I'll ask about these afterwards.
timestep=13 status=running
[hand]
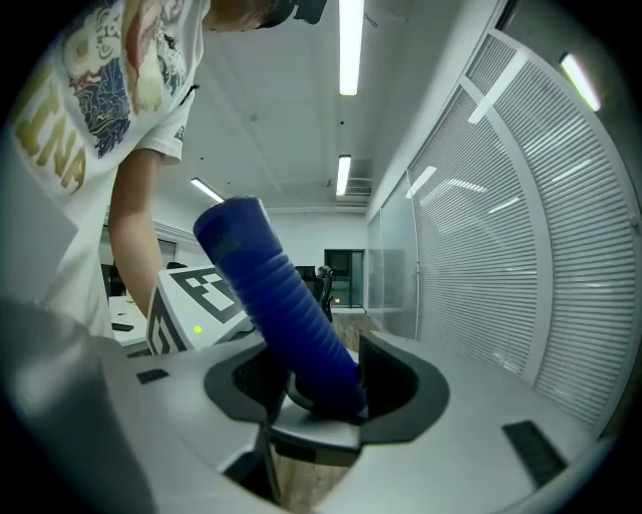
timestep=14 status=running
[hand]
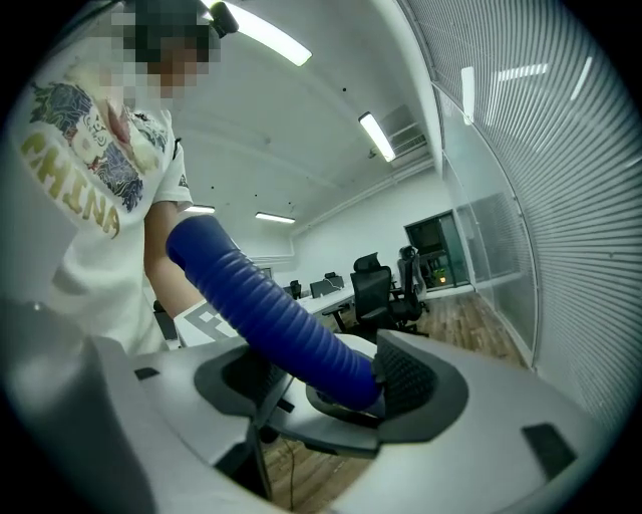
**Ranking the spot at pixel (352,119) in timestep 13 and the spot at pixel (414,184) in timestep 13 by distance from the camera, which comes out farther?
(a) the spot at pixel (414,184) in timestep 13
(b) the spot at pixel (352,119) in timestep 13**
(b)

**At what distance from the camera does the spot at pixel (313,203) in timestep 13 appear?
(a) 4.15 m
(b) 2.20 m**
(a)

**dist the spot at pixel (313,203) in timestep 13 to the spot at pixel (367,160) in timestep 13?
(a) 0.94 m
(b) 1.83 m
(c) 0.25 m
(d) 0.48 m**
(b)

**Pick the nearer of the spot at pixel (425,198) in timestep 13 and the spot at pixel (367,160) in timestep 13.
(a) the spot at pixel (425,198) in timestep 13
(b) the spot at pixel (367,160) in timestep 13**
(a)

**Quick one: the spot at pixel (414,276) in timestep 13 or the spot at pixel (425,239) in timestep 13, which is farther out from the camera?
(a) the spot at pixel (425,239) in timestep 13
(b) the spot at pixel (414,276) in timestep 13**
(b)

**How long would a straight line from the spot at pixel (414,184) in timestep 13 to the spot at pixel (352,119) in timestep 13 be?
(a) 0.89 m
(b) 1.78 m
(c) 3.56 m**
(b)

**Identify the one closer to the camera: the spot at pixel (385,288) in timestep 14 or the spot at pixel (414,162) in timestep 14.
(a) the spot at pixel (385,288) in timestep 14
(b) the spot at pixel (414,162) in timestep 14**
(a)

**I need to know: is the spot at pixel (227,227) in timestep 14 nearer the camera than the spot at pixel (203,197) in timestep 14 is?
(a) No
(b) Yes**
(a)

